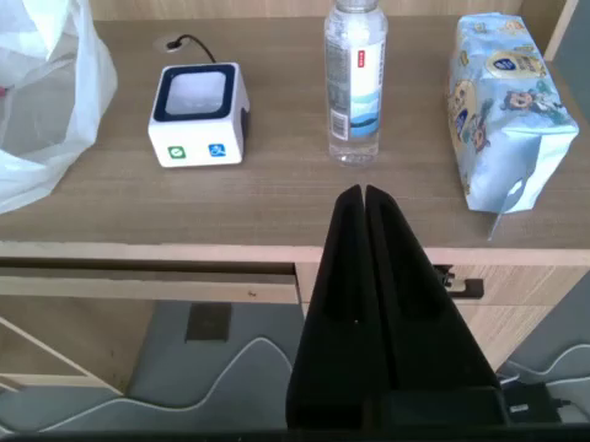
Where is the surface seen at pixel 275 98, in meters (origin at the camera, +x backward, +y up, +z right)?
(-0.563, 0.170, -0.025)

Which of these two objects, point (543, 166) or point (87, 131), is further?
point (87, 131)

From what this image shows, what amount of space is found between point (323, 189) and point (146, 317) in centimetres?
92.7

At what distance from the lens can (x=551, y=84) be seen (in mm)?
368

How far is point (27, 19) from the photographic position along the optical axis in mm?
570

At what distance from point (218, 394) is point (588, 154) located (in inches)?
37.10

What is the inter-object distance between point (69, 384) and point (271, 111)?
0.939m

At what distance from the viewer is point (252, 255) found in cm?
42.9

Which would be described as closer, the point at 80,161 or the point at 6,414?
the point at 80,161

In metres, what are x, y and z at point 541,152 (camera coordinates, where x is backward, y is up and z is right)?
(-0.346, 0.062, 0.224)

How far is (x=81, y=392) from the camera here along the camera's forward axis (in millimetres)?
1059

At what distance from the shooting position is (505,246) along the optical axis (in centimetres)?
39.5

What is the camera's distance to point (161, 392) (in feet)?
3.424

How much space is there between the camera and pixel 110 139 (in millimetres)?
537

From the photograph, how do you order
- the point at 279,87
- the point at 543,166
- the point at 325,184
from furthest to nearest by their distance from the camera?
the point at 279,87
the point at 325,184
the point at 543,166

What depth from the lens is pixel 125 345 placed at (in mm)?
1074

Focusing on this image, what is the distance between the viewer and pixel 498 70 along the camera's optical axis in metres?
0.386

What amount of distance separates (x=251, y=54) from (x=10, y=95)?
34.6cm

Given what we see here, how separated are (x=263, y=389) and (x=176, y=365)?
0.241m

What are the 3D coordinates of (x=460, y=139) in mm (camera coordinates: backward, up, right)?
(-423, 89, 180)

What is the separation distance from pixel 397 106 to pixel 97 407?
3.316 ft

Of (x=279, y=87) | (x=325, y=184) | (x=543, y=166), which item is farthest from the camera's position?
(x=279, y=87)

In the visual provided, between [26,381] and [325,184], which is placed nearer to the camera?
[325,184]
